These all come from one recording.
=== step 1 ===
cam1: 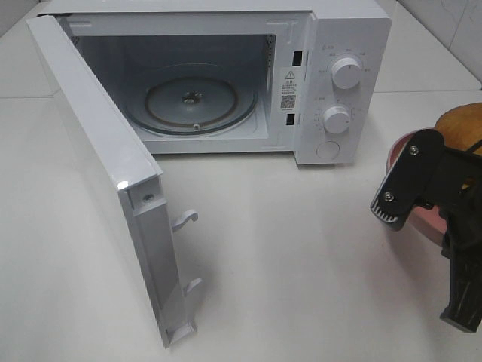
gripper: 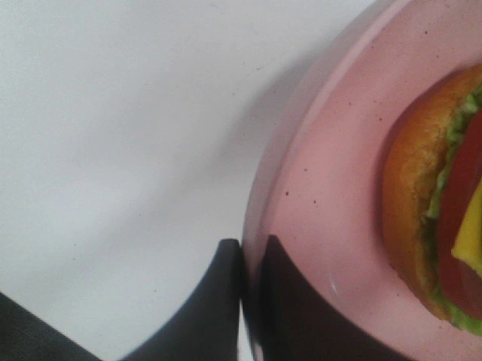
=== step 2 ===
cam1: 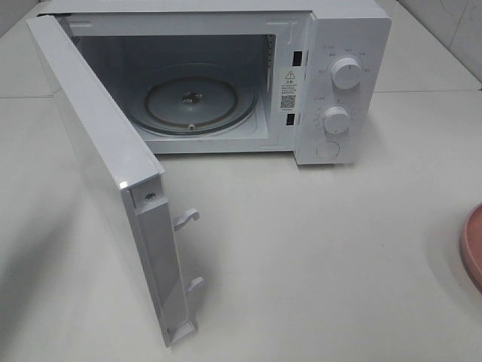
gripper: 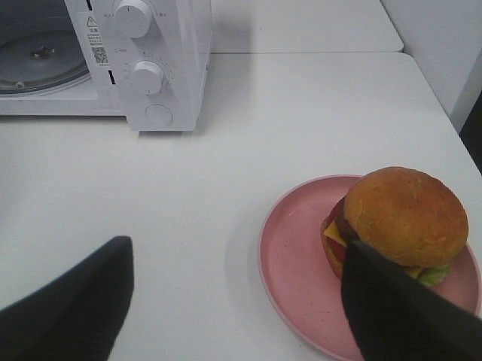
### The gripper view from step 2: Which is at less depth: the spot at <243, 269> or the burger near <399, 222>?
The burger near <399, 222>

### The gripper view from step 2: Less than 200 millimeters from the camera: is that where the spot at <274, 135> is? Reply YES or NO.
NO

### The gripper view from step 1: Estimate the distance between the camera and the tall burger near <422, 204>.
118 millimeters

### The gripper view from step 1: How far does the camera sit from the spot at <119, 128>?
211 millimeters

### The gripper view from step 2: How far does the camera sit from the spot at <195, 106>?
519 millimeters

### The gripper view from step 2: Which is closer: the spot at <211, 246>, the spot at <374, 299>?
The spot at <374, 299>

